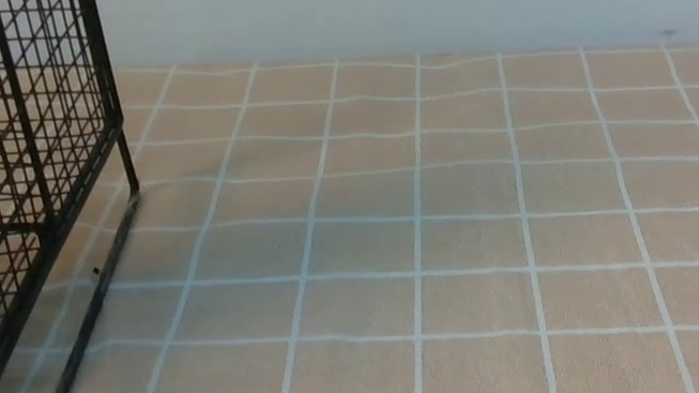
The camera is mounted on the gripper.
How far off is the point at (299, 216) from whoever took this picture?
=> 46.2 centimeters
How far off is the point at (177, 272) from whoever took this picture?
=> 43.2 centimeters
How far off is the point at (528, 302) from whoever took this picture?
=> 39.3 centimeters
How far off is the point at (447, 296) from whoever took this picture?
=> 40.0 centimeters
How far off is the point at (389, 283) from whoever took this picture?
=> 41.1 centimeters
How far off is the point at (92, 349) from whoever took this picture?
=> 39.1 centimeters
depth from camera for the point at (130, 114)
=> 57.1 centimeters
